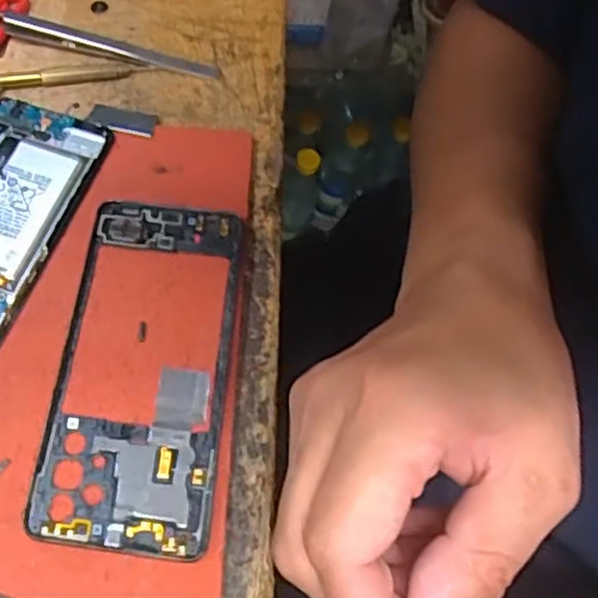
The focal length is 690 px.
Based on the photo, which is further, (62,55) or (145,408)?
(62,55)

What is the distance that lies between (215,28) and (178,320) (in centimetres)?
19.5

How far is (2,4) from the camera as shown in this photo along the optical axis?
38.1 cm

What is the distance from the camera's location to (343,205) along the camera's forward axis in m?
0.995

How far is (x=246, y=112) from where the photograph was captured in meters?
0.380

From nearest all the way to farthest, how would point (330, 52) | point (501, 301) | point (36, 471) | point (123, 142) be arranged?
1. point (501, 301)
2. point (36, 471)
3. point (123, 142)
4. point (330, 52)

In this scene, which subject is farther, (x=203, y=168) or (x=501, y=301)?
(x=203, y=168)

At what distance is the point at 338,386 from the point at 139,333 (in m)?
0.124

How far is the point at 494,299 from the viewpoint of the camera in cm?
24.6

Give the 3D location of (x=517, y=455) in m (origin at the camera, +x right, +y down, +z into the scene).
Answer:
(0.063, 0.045, 0.223)

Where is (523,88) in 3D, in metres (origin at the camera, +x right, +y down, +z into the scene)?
(0.102, -0.099, 0.331)

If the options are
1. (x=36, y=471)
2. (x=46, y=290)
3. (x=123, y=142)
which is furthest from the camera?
(x=123, y=142)

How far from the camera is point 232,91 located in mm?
384

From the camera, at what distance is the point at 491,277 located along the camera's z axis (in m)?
0.258

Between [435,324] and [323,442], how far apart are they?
0.174 ft

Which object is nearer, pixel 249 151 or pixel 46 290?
pixel 46 290

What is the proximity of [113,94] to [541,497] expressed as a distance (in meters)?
0.287

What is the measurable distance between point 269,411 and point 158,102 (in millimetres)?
185

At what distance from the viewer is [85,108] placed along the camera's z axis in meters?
0.365

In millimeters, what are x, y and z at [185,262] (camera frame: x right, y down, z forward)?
(-55, -18, 328)

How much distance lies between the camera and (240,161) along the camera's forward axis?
0.360 metres

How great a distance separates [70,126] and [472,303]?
0.734ft

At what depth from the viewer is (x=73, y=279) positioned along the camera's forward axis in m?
0.314
